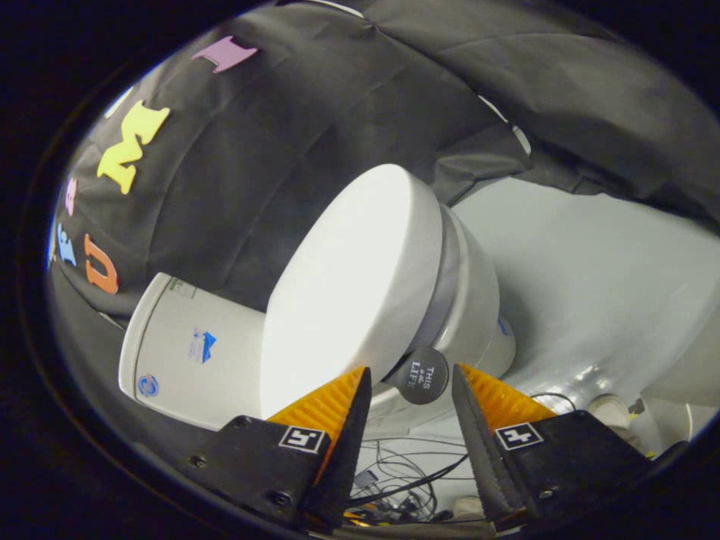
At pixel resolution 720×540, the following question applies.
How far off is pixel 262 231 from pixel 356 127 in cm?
58.2

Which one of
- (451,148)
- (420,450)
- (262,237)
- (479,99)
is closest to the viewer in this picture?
(420,450)

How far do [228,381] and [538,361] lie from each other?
633 millimetres

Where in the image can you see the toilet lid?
[349,284]

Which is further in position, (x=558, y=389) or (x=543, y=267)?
(x=543, y=267)

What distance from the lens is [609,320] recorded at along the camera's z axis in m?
0.275

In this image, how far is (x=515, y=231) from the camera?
596 mm

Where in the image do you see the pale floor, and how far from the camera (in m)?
(603, 284), 0.320 m

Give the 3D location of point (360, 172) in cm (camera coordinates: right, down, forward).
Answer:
(-1.5, -42.9, 87.7)

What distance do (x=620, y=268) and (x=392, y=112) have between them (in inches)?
34.29

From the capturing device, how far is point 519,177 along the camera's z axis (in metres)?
0.683

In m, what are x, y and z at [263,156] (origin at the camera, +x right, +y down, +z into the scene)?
(-0.370, -0.452, 0.732)

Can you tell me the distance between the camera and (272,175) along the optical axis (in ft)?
2.604

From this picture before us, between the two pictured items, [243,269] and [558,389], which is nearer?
[558,389]

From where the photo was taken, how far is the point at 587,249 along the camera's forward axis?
1.272 feet

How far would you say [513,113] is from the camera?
0.420 metres

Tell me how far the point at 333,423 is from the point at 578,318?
0.525 meters

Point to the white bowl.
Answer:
[478, 299]

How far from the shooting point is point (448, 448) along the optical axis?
0.385m

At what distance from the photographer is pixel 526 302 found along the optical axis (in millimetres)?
461
